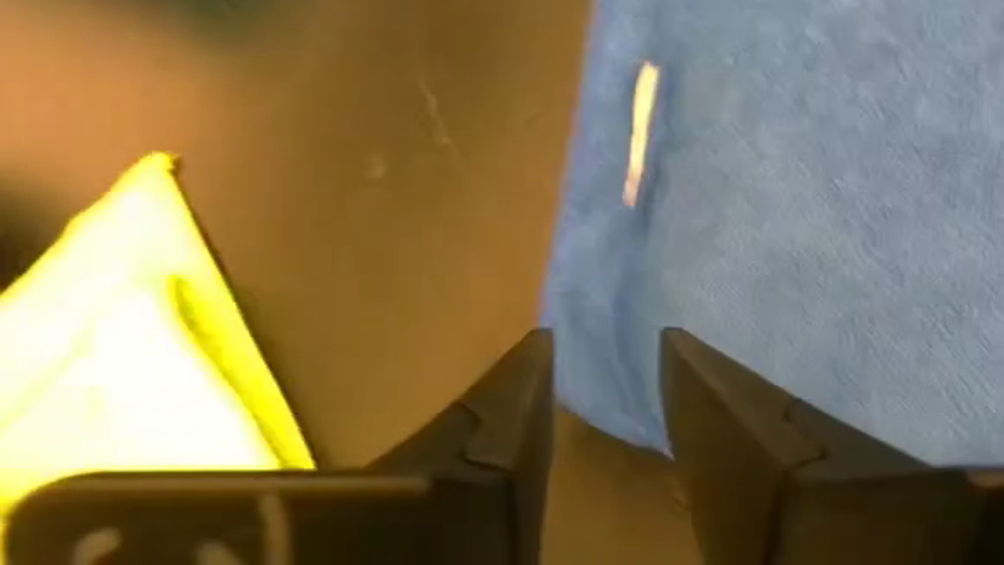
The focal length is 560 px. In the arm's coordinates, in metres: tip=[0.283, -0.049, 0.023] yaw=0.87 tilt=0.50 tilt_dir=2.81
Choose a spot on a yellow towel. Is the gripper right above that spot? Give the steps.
Yellow towel: pixel (140, 391)
Where the gripper would land: (623, 349)
Offset right in the image ≈ -0.145 m
Offset up in the image ≈ -0.015 m
Image right, in the arm's axes = (cos(yaw), sin(yaw)) = (cos(0.87), sin(0.87)) = (0.645, 0.764)
Image up, in the arm's axes = (-sin(yaw), cos(yaw)) = (-0.764, 0.645)
Move = offset right × image right + offset up × image up = -0.145 × (0.645, 0.764) + (-0.015) × (-0.764, 0.645) = (-0.082, -0.120) m
New position = tip + move = (0.283, -0.049) + (-0.082, -0.120) = (0.201, -0.169) m
Distance to move = √((-0.082)² + (-0.120)²) = 0.145 m
Lined up (within 0.02 m)? 0.145 ≥ 0.02, so no
